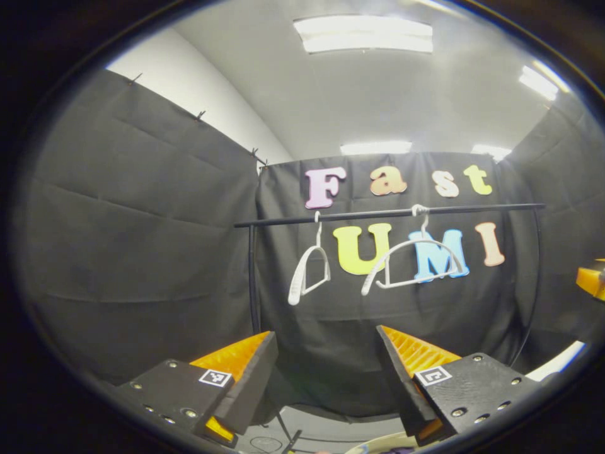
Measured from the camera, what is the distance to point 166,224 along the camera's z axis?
759mm

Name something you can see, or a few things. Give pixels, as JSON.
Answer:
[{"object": "bare hangers", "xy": [411, 261]}]

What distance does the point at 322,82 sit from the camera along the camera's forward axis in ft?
5.915

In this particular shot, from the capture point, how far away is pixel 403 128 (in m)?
2.335

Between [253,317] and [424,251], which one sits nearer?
[253,317]

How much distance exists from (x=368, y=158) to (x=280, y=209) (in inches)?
30.34

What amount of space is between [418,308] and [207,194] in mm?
1306

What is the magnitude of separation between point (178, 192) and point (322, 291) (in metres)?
0.951

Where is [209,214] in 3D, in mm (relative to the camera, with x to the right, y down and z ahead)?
(-515, -82, 1031)

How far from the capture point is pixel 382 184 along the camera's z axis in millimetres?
1238

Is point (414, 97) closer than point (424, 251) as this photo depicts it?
No

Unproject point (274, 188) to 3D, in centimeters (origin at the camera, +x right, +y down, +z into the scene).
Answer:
(-20.9, -32.3, 145.0)

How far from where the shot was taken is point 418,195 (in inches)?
42.95

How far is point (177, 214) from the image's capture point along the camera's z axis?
83.0 centimetres

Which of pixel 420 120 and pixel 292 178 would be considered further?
pixel 420 120

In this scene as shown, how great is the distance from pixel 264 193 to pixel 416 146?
2.696 meters

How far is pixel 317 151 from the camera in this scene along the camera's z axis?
3.371m

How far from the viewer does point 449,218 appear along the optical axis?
3.069 ft
